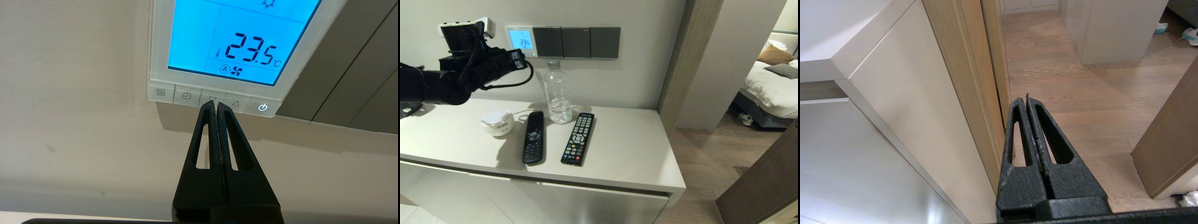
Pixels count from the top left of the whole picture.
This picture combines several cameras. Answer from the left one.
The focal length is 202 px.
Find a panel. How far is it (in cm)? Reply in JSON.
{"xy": [161, 37], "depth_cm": 10.1}
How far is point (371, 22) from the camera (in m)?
0.103
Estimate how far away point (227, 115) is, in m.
0.115
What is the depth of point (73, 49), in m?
0.122
